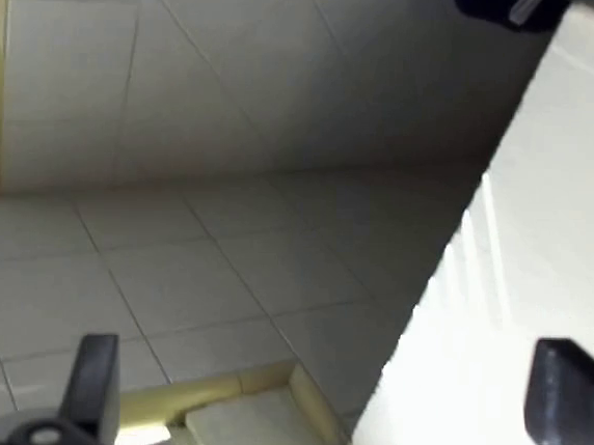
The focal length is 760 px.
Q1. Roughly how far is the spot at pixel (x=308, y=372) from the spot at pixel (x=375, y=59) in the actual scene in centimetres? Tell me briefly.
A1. Best guess: 36.3 centimetres.

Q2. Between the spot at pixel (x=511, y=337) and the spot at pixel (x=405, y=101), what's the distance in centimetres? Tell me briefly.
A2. The distance is about 50.6 centimetres.

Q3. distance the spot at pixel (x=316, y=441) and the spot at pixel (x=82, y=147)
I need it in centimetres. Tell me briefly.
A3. ~34.0 centimetres

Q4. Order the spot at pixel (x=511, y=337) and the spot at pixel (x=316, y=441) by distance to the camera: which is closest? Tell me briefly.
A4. The spot at pixel (x=511, y=337), it seems.

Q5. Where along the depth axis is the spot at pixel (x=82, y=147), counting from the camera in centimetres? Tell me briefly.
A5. Somewhere near 68.2 centimetres.

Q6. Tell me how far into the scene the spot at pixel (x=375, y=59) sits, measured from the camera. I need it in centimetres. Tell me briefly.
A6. Its depth is about 80.4 centimetres.

